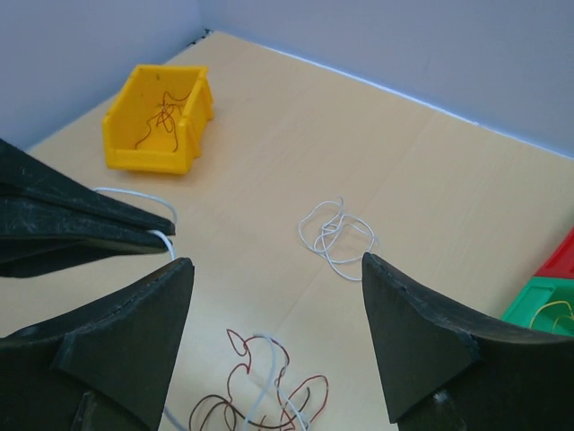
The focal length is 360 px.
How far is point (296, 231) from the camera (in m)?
0.459
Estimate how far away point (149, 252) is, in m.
0.173
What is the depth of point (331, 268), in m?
0.428
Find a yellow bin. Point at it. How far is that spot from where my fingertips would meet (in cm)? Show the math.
Where the fingertips would meet: pixel (276, 264), depth ~ 14.9 cm
Yellow bin: pixel (154, 123), depth ~ 58.5 cm
Forward = object depth - fingertip depth = 58.5 - 14.9 = 43.6 cm
Right of the fingertips ~ -21.7 cm
Down from the fingertips ~ -17.6 cm
Total distance = sqrt(forward**2 + right**2 + down**2) = sqrt(43.6**2 + (-21.7)**2 + (-17.6)**2) = 51.8 cm
